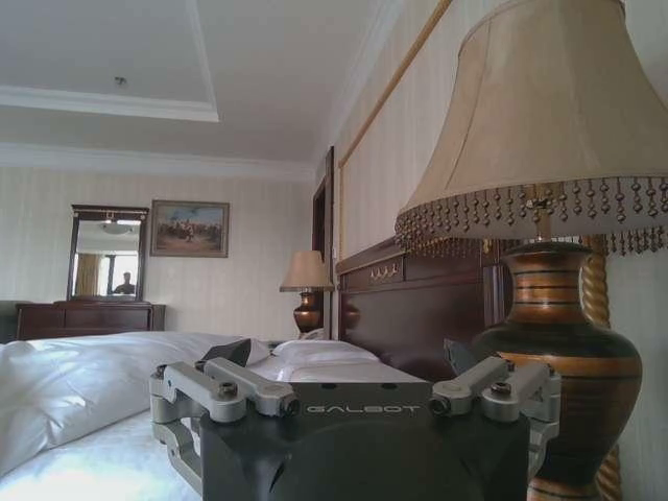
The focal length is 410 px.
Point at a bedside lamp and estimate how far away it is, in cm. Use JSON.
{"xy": [307, 276], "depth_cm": 315.6}
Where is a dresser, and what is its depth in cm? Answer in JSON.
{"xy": [64, 318], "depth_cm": 365.8}
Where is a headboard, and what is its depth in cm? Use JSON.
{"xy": [404, 303], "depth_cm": 163.7}
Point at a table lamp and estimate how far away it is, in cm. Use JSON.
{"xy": [550, 150], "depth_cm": 43.8}
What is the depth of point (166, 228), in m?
4.365
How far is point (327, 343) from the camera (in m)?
2.259
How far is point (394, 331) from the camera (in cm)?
174.4
